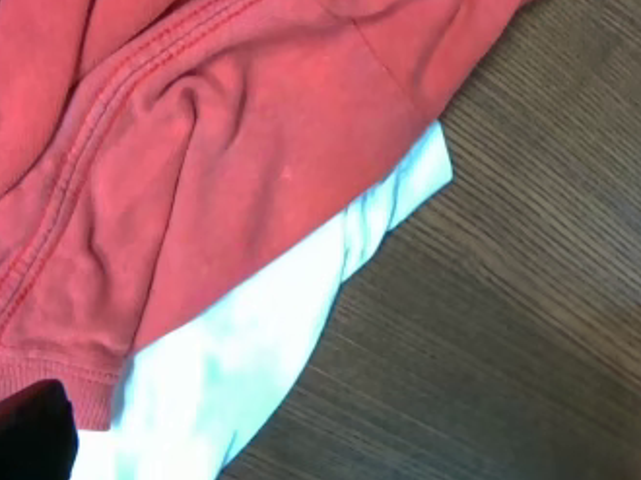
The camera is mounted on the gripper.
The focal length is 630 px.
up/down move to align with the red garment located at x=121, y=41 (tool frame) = Up: 1.3 in.
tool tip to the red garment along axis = 4.1 in.
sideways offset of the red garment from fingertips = Left: 2.8 in.
